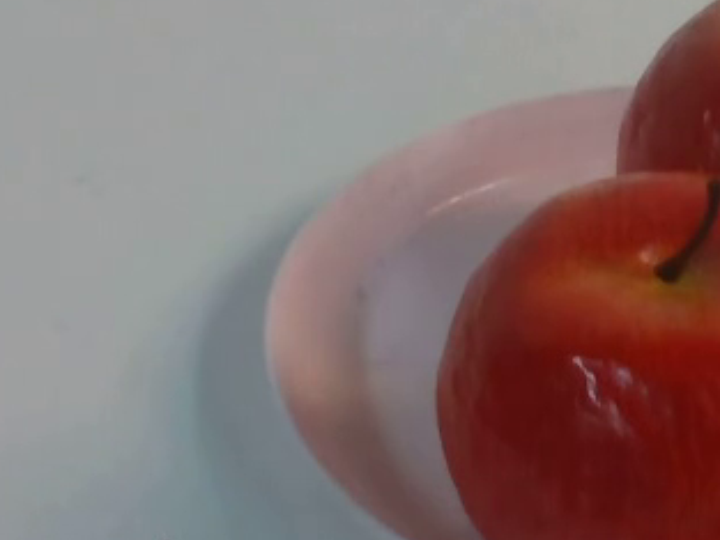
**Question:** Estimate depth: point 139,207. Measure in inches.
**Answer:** Approx. 14.9 in.

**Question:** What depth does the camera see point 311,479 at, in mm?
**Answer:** Approx. 296 mm.

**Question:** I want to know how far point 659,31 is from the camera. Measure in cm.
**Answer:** Approx. 44.3 cm.

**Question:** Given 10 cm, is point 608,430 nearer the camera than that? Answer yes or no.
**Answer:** No.

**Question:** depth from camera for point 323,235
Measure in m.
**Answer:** Approx. 0.340 m.

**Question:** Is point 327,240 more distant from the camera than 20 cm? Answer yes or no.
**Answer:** Yes.

